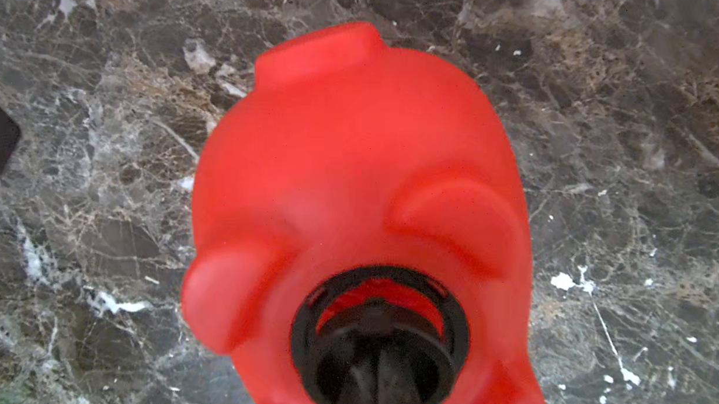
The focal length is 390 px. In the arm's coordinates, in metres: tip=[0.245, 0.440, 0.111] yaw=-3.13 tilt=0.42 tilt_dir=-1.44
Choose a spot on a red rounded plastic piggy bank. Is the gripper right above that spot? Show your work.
Red rounded plastic piggy bank: pixel (358, 166)
Where the gripper would land: (391, 245)
Offset right in the picture ≈ -0.004 m
Offset up in the picture ≈ 0.046 m
Picture right, in the arm's axes = (cos(yaw), sin(yaw)) = (cos(-3.13), sin(-3.13)) = (-1.000, -0.012)
Picture up, in the arm's axes = (-sin(yaw), cos(yaw)) = (0.012, -1.000)
Move = offset right × picture right + offset up × picture up = -0.004 × (-1.000, -0.012) + 0.046 × (0.012, -1.000) = (0.005, -0.046) m
Goal = tip + move = (0.245, 0.440) + (0.005, -0.046) = (0.250, 0.394) m
Distance to move = √(0.005² + (-0.046)²) = 0.046 m
Lined up (within 0.02 m)? 0.046 ≥ 0.02, so no
